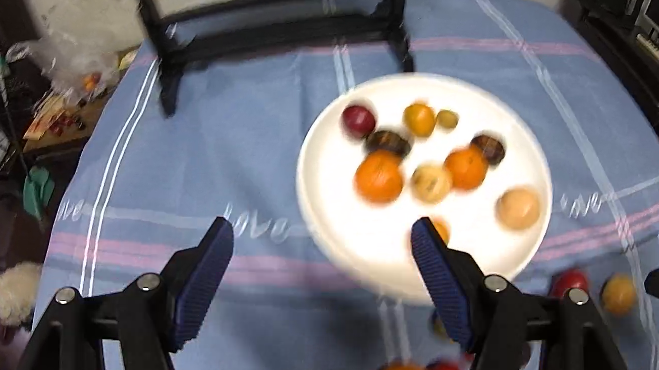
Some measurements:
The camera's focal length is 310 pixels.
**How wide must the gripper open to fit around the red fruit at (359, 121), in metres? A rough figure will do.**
0.03 metres

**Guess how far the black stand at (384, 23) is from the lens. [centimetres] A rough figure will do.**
42 centimetres

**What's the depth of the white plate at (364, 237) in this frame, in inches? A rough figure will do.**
10 inches

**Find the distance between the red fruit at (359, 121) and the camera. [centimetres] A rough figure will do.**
31 centimetres

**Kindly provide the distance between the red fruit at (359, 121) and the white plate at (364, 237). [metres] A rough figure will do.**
0.11 metres

